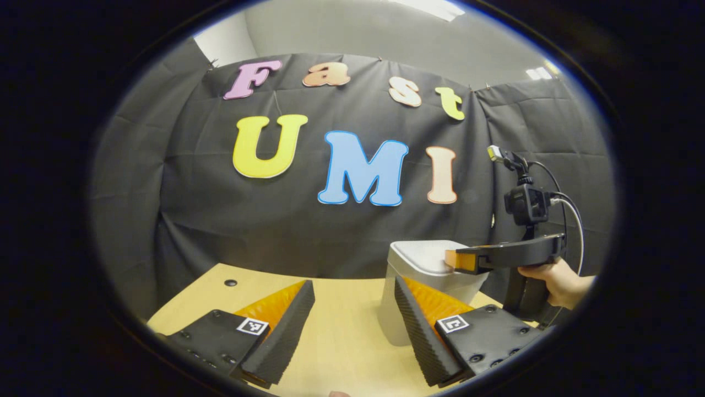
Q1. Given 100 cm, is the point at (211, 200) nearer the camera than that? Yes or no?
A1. Yes

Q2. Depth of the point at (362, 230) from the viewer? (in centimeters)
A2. 78.2 cm

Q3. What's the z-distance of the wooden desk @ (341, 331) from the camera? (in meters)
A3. 0.416 m

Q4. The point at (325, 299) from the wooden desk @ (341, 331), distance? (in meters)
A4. 0.193 m

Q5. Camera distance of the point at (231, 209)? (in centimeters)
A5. 66.8 cm

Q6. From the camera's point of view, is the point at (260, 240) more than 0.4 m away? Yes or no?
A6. Yes

